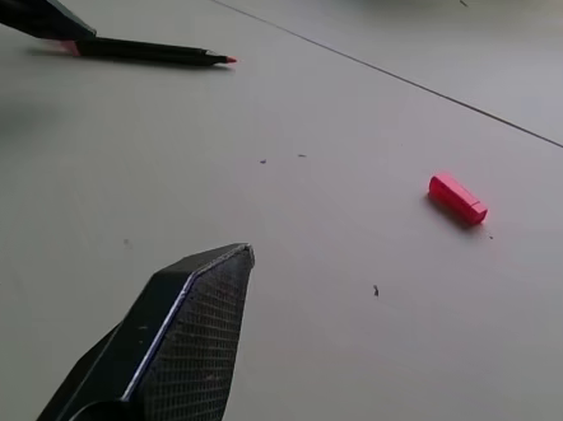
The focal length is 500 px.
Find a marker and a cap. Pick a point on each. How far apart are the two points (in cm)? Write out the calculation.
Marker: pixel (156, 51), depth ≈ 30.9 cm
Cap: pixel (456, 199), depth ≈ 23.4 cm
Gap in the image plane ≈ 19.6 cm
Depth gap = 30.9 - 23.4 = 7.5 cm
Straight-line distance = sqrt(gap in the image plane^2 + depth gap^2) = sqrt(19.6^2 + 7.5^2) = 21.0 cm
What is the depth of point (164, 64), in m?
0.313
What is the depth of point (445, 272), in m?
0.215
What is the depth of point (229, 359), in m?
0.088
